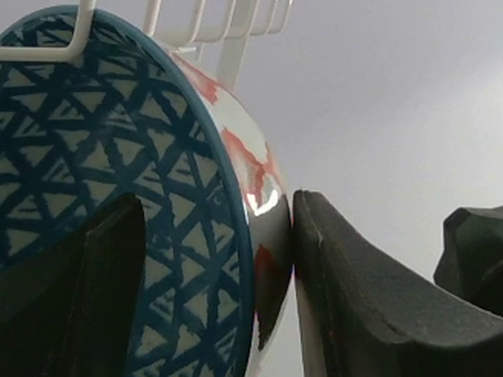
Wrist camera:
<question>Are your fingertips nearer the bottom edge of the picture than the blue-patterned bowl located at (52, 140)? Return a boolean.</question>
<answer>True</answer>
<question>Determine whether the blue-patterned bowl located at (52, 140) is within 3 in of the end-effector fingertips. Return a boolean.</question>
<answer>True</answer>
